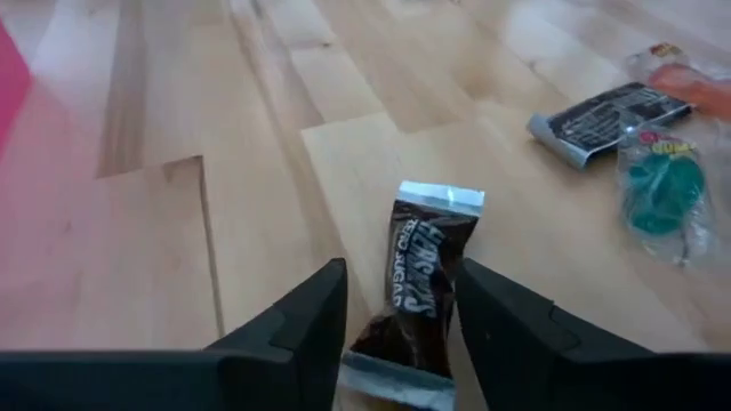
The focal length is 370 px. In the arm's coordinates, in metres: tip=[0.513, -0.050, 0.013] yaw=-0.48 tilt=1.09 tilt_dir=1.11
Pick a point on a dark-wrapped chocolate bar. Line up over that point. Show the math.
Dark-wrapped chocolate bar: pixel (422, 272)
Spot straight below the gripper: (403, 273)
Offset right in the picture ≈ 0.005 m
Offset up in the picture ≈ -0.001 m
Picture right, in the arm's axes = (cos(yaw), sin(yaw)) = (cos(-0.48), sin(-0.48)) = (0.887, -0.462)
Picture up, in the arm's axes = (-sin(yaw), cos(yaw)) = (0.462, 0.887)
Move = offset right × picture right + offset up × picture up = 0.005 × (0.887, -0.462) + (-0.001) × (0.462, 0.887) = (0.004, -0.003) m
Target = tip + move = (0.513, -0.050) + (0.004, -0.003) = (0.517, -0.053) m
Length of the move = √(0.004² + (-0.003)²) = 0.005 m
Already lined up (within 0.02 m)? 0.005 < 0.02, so yes
